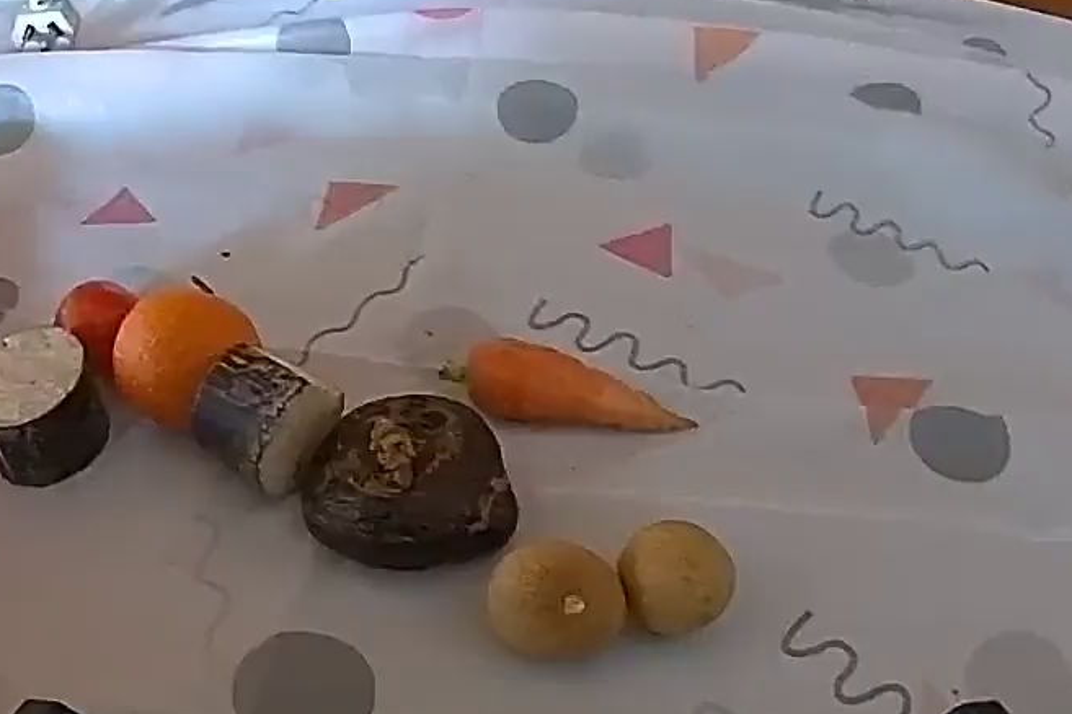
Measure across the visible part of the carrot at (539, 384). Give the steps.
Actual size ≈ 6.0 cm
Edge pixels: (448, 366), (671, 411)
Size in the image = √((671 - 448)² + (411 - 366)²) = 227 px
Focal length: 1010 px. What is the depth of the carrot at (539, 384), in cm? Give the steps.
Distance from the camera = focal length · actual size / size in the image = 1010 · 6.0 / 227 = 26.7 cm
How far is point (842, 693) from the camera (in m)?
0.209
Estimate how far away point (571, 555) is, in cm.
21.1
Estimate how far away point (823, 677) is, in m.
0.212
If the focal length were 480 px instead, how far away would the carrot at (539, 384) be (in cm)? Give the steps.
Distance from the camera = focal length · actual size / size in the image = 480 · 6.0 / 227 = 12.7 cm
